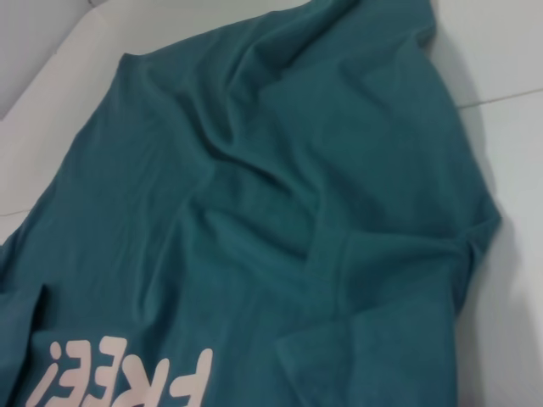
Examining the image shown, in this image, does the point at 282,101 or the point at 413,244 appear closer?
the point at 413,244

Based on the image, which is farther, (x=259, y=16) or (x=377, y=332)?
(x=259, y=16)

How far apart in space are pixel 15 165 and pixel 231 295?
1.734 feet

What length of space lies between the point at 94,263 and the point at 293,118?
8.35 inches

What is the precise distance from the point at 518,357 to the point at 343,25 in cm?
34.8

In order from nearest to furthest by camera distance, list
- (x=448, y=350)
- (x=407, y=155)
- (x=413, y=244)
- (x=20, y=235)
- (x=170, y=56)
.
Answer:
(x=448, y=350) < (x=413, y=244) < (x=407, y=155) < (x=20, y=235) < (x=170, y=56)

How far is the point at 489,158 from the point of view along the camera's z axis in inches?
11.86

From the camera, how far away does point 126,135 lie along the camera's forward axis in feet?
1.923

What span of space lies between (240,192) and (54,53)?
0.809 m

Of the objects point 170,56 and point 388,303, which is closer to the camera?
point 388,303

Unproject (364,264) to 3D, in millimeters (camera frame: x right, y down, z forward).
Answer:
(50, 33, 290)

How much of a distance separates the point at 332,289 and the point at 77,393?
0.633ft

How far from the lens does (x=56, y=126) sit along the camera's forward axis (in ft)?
2.442

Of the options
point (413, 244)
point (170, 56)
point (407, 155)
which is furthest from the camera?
point (170, 56)

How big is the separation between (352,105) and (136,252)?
21.1cm

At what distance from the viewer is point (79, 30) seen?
104.4 cm

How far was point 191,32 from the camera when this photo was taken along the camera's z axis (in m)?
0.705

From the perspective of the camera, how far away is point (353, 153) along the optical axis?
0.361m

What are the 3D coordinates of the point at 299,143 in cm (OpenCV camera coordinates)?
(1.9, -4.9, 40.0)

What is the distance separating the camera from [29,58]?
0.992 m

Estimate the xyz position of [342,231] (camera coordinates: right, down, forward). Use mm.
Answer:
(41, 16, 314)

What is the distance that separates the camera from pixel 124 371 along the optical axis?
0.337 m

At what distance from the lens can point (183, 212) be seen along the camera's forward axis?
413 mm
